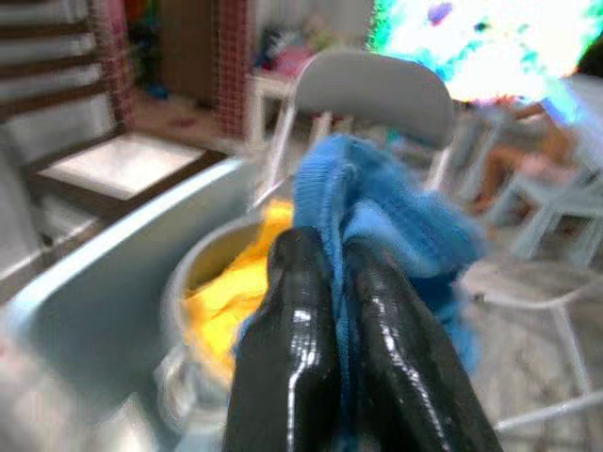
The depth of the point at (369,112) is 0.99 meters.
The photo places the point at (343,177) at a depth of 0.10 meters.
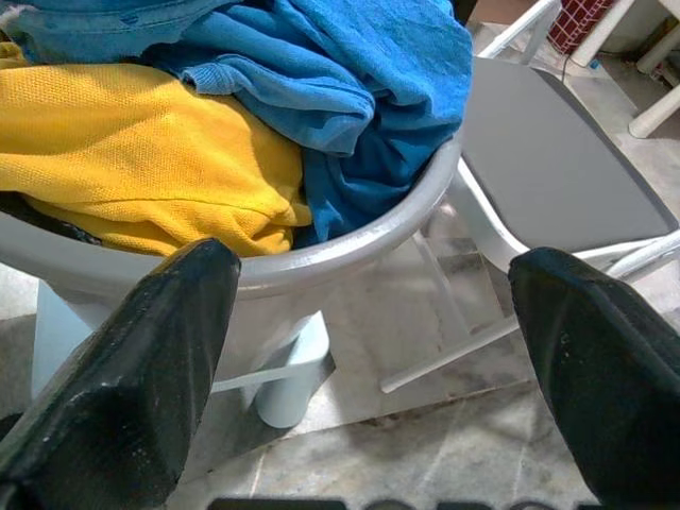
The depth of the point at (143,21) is 0.19 meters.
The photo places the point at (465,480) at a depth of 0.77 meters.
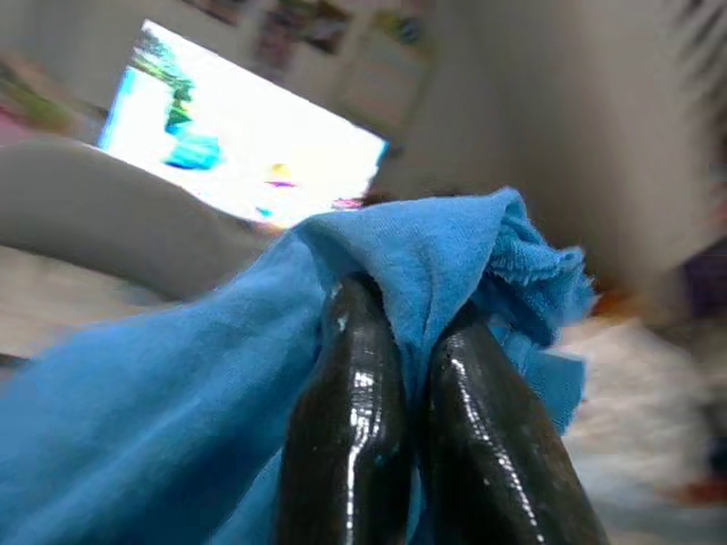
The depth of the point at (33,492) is 0.08 meters.
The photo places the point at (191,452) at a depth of 0.08 meters.
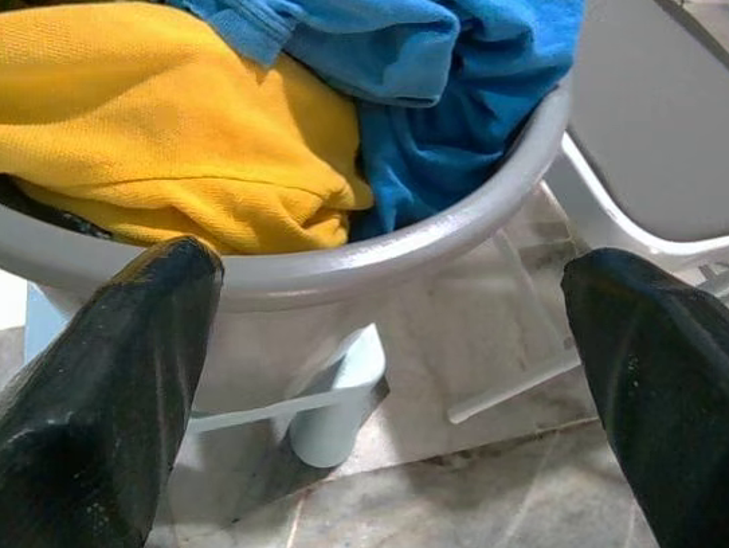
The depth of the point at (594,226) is 0.49 meters.
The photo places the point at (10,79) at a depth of 0.15 meters.
